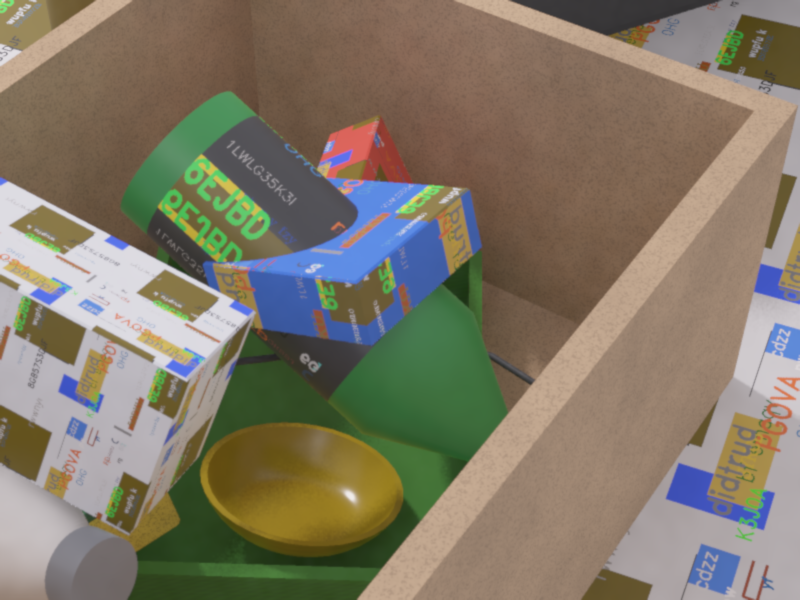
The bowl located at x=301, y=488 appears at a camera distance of 674 mm.
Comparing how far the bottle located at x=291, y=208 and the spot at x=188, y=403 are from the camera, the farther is the bottle located at x=291, y=208.
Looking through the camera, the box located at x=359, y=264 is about 550 mm away.
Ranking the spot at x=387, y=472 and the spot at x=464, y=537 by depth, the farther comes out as the spot at x=387, y=472.
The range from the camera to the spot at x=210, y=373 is 502 mm.
